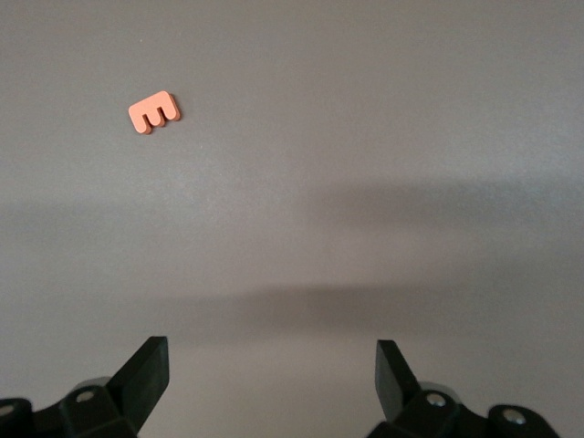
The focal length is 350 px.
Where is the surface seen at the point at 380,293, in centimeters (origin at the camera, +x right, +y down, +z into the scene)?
(6.2, 5.0, 25.3)

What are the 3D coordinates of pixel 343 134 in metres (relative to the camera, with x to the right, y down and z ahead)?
(0.034, -0.061, 0.244)

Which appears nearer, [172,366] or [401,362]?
[401,362]

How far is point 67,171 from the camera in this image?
0.257m

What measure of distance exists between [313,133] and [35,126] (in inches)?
7.98

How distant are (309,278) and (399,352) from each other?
0.123 metres

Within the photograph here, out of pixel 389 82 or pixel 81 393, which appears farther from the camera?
pixel 389 82

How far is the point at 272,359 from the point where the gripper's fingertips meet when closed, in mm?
106

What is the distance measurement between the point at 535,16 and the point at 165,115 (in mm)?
257

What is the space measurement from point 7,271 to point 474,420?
0.318 meters

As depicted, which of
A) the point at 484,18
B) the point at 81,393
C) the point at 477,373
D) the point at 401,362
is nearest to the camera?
the point at 81,393

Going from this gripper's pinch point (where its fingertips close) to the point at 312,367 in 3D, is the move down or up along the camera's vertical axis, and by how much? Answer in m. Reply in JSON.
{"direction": "down", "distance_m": 0.045}

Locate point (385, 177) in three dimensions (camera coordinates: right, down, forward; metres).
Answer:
(0.063, -0.032, 0.245)

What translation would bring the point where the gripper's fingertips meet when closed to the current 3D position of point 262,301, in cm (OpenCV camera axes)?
(-1.3, -0.5, 9.4)

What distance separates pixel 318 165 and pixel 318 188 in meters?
0.016

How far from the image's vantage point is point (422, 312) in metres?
0.253

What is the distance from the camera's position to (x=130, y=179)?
0.837 feet

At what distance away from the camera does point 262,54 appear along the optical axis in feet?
0.793

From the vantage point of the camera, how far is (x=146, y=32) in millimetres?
245

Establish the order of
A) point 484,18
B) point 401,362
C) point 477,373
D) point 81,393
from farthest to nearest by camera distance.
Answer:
point 477,373, point 484,18, point 401,362, point 81,393

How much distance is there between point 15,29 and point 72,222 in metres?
0.141

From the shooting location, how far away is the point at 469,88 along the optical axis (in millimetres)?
237

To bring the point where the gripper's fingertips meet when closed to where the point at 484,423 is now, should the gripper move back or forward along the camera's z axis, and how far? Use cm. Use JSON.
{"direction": "back", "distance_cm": 6.4}

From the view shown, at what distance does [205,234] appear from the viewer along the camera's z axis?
256mm

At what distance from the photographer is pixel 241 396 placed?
26.6 cm

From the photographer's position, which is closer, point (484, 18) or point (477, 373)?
point (484, 18)

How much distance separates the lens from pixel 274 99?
0.244m
